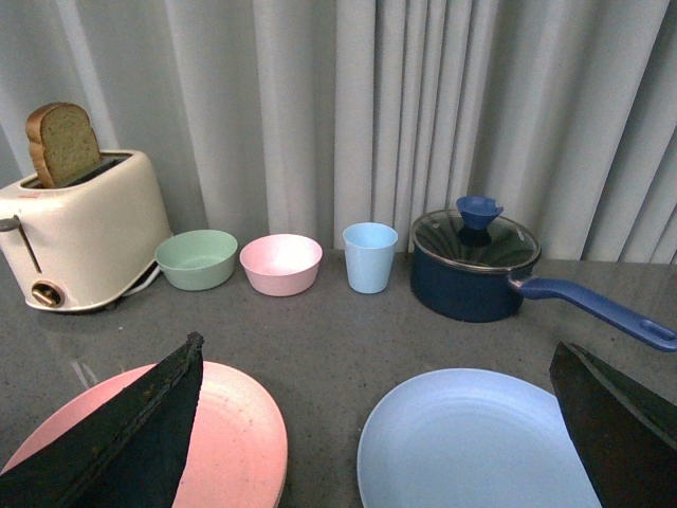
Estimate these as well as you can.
Which has the larger depth value, point [470, 419] or point [55, 150]?
(A) point [55, 150]
(B) point [470, 419]
A
Give me the direct distance from point [55, 150] to point [416, 466].
(A) 54.8 centimeters
(B) 83.9 centimeters
A
How far is point [579, 257] from me, looking through this camera?
(A) 96.9 centimeters
(B) 47.1 centimeters
(C) 67.6 centimeters
(D) 138.9 centimeters
C
Tell me the distance between the camera and point [416, 466].
(A) 81.4 centimeters
(B) 36.2 centimeters
(C) 121.9 centimeters
(D) 54.3 centimeters
B
